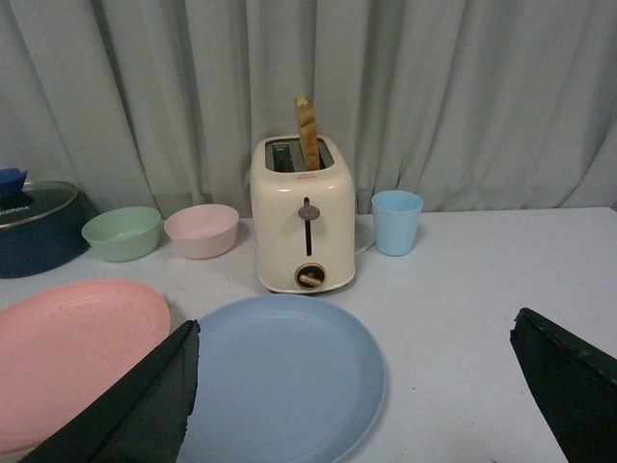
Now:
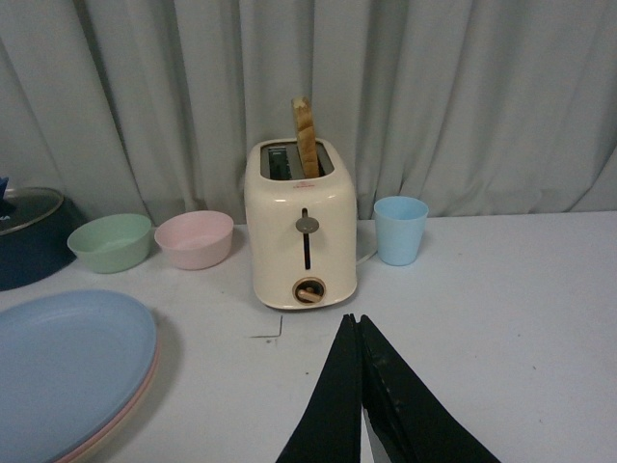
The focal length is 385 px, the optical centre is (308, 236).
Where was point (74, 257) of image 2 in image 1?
[88, 246]
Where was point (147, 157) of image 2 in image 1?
[157, 153]
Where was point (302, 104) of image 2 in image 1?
[304, 102]
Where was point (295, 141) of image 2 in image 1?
[298, 137]
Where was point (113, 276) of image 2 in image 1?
[124, 264]
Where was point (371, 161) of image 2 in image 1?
[370, 157]
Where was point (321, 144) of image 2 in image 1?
[322, 140]
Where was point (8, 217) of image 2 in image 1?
[27, 207]
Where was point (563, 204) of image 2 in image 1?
[553, 201]
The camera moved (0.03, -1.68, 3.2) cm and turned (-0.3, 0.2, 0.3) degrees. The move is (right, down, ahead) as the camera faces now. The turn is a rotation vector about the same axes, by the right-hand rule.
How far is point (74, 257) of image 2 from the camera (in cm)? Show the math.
In image 1: (88, 246)
Lens distortion: small
With the camera's turn undone = (88, 246) rotated by (0.3, -0.2, -0.3) degrees = (86, 245)
Parallax in x = 86 - 74 = 12 px
Pixels from centre = 86 - 308 = -222 px
Depth = (focal length * move right - pixels from centre * move ahead) / parallax = (385 * 0.03 - (-222) * 3.2) / 12 = (11.55 - (-710.4)) / 12 = 721.95 / 12 = 60.2 cm
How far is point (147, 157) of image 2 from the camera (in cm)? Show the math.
In image 1: (157, 153)
Lens distortion: small
With the camera's turn undone = (157, 153) rotated by (0.3, -0.2, -0.3) degrees = (155, 152)
Parallax in x = 155 - 147 = 8 px, too small to triangulate
Estimated depth: about 58.5 cm
